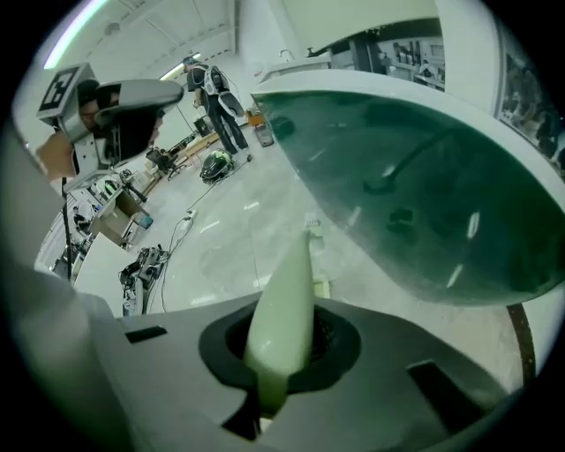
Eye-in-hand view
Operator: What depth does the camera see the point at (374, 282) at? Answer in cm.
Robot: 40.8 cm
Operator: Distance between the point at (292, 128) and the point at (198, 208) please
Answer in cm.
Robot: 125.4 cm
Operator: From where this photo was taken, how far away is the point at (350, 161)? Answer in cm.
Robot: 24.2 cm
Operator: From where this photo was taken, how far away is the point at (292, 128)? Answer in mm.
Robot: 340 mm
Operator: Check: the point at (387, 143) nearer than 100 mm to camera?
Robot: nope
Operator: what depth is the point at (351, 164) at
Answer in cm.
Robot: 24.7 cm
